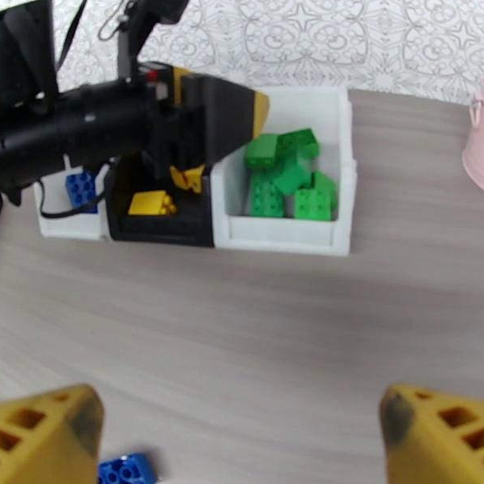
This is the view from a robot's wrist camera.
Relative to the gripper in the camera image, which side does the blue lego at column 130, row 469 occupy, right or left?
left

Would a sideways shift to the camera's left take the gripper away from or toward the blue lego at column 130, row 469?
toward

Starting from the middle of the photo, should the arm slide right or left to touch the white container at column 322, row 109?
right

